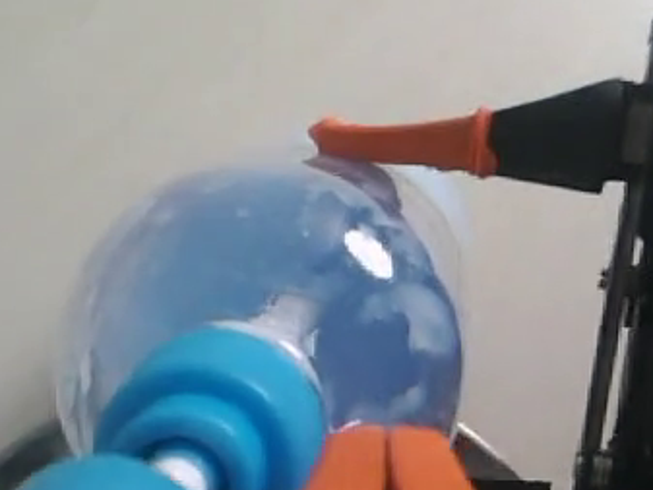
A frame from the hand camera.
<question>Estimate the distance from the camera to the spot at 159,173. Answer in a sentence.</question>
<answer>The spot at 159,173 lies at roughly 393 millimetres from the camera.</answer>
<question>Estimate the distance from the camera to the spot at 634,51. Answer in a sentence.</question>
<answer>The spot at 634,51 lies at roughly 440 millimetres from the camera.</answer>
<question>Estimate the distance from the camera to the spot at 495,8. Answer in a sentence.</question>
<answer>The spot at 495,8 lies at roughly 438 millimetres from the camera.</answer>
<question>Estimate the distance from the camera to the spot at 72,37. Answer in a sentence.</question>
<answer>The spot at 72,37 lies at roughly 406 millimetres from the camera.</answer>
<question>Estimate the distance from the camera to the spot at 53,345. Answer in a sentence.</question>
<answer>The spot at 53,345 lies at roughly 366 millimetres from the camera.</answer>
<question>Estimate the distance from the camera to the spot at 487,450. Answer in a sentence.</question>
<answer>The spot at 487,450 lies at roughly 368 millimetres from the camera.</answer>
